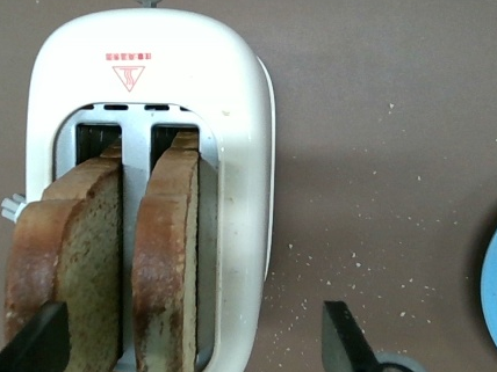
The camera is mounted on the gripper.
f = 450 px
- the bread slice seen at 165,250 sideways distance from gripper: Left 0.4 inches.
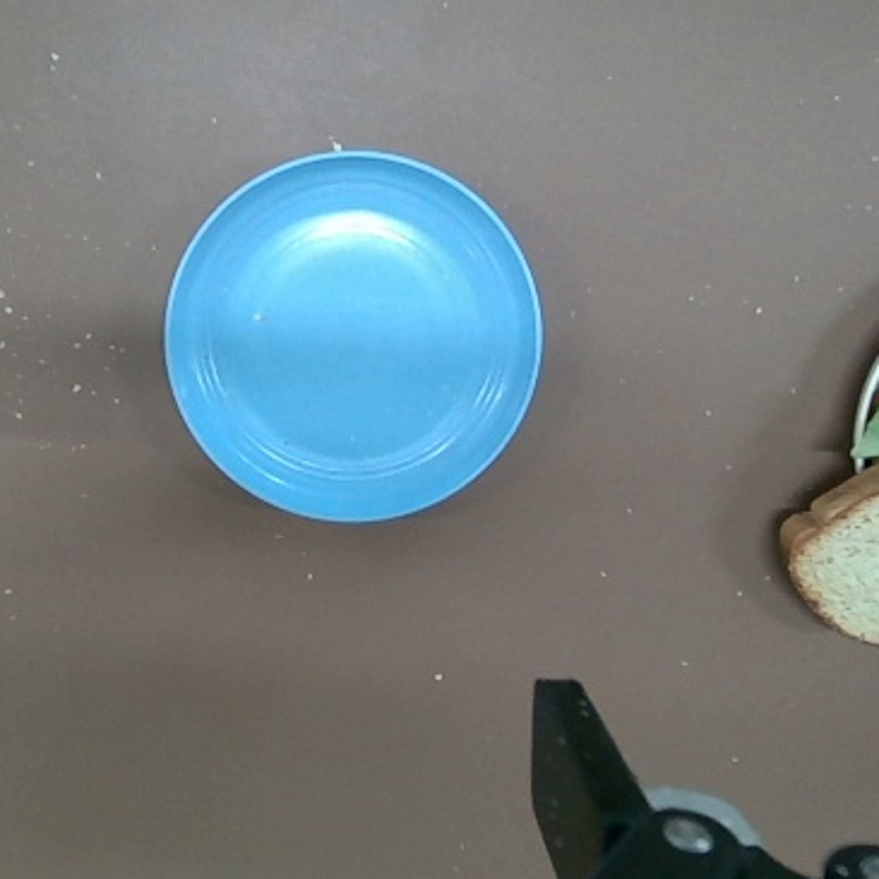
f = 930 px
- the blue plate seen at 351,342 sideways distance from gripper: Right 1.1 inches.
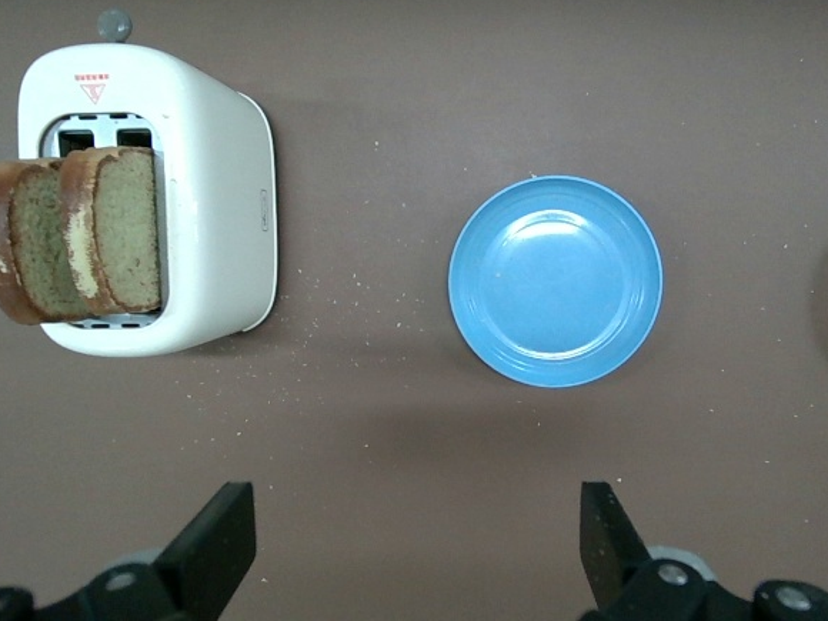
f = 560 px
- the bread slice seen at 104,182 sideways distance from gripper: Left 7.7 inches.
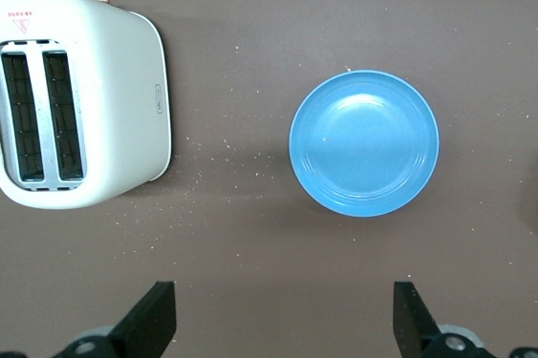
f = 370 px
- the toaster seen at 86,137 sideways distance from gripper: Left 8.3 inches.
